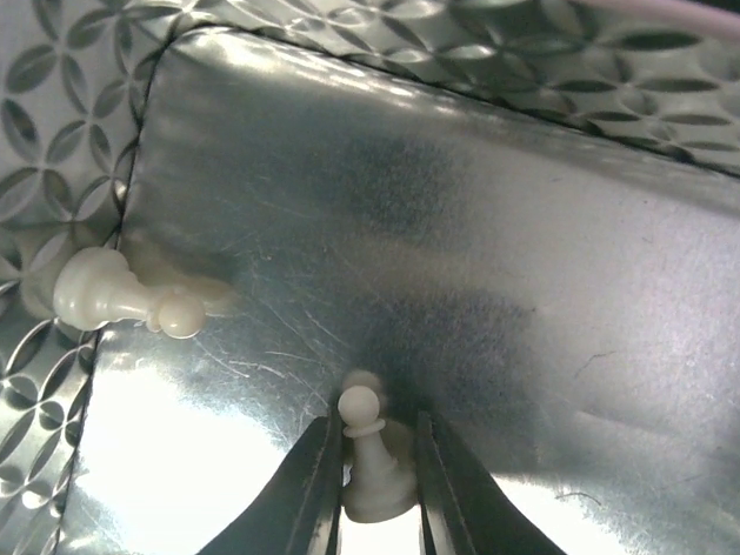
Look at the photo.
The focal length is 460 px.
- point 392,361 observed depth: 9.5 centimeters.
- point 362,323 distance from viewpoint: 9.4 centimeters.
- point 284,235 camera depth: 9.2 centimeters.
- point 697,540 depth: 9.8 centimeters.
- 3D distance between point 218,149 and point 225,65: 1.6 centimeters.
